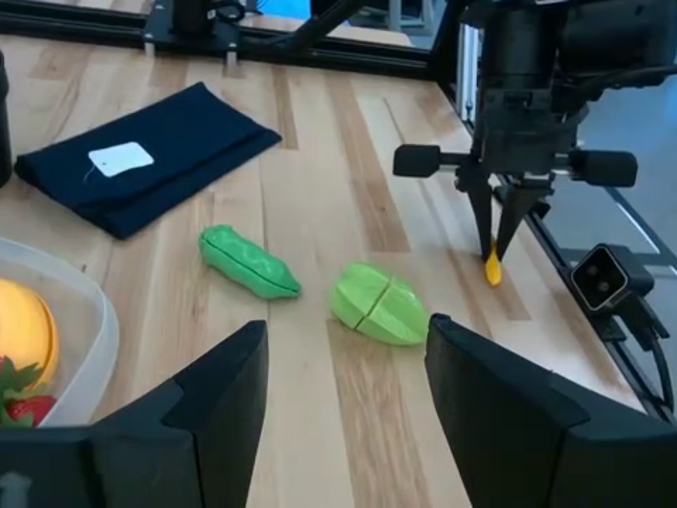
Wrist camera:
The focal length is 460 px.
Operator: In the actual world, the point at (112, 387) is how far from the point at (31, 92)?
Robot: Roughly 38.6cm.
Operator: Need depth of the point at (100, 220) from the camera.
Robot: About 35.6cm.
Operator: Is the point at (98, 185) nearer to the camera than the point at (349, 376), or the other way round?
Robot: Going with the point at (349, 376).
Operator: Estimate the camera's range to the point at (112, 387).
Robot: It's 27.3cm away.
